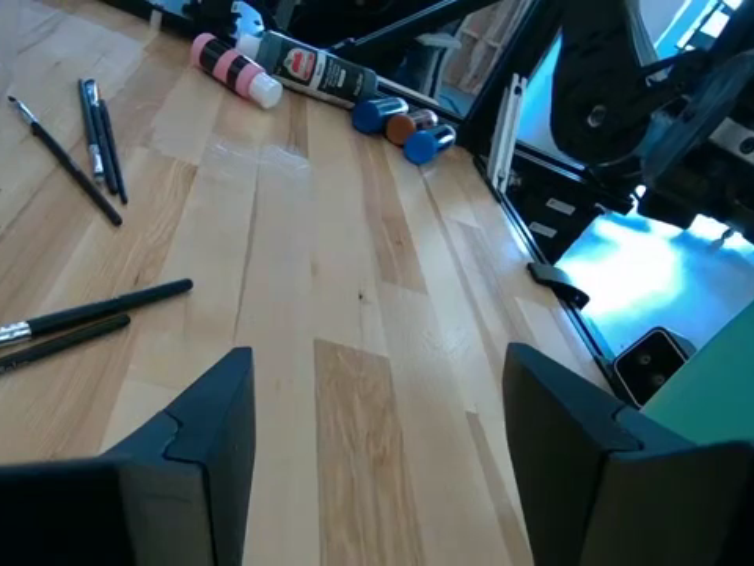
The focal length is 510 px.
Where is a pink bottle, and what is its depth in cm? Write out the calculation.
Pixel: (215, 57)
Endpoints: (193, 43), (279, 99)
Size in the image = sqrt((279 - 193)^2 + (99 - 43)^2) = 103 px
True size ≈ 10.4 cm
Depth = focal length * true size / size in the image = 510 * 10.4 / 103 = 51.5 cm
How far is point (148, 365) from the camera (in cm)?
22.4
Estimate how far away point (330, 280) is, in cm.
32.8
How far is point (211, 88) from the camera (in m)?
0.494
